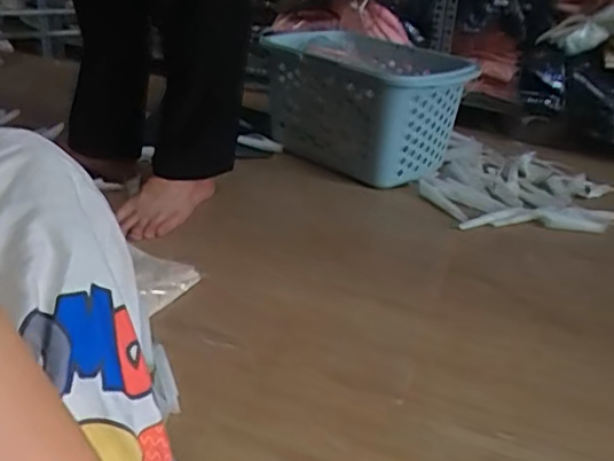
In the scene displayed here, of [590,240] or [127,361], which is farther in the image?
[590,240]

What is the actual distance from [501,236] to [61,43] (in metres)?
1.494

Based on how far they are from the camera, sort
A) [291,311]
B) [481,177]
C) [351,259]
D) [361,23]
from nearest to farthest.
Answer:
[291,311]
[351,259]
[481,177]
[361,23]

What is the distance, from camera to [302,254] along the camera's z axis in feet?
3.538

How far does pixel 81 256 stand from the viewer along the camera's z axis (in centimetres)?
44.6

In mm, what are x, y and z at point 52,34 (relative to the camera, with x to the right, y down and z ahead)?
(-778, -596, 1951)

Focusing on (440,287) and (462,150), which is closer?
(440,287)

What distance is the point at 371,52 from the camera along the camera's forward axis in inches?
56.64

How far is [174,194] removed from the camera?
110.9 cm

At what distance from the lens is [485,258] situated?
1054mm

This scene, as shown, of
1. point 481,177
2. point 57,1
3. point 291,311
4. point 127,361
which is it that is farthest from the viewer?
point 57,1

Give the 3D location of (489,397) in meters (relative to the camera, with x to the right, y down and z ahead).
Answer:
(0.217, 0.198, 0.760)

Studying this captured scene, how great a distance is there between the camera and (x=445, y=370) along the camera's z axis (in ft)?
2.596

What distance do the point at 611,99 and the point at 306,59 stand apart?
28.84 inches

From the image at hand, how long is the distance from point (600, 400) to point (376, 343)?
27.5cm

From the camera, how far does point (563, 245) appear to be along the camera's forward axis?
115.0 centimetres

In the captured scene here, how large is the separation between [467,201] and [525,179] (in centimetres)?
16.8

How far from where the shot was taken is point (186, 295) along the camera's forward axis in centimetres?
87.8

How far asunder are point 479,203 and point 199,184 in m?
0.535

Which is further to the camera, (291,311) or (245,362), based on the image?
(291,311)

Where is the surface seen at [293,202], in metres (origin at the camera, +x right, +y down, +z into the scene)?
(-0.026, -0.056, 1.271)

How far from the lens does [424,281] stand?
3.206 ft

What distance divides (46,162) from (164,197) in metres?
0.600
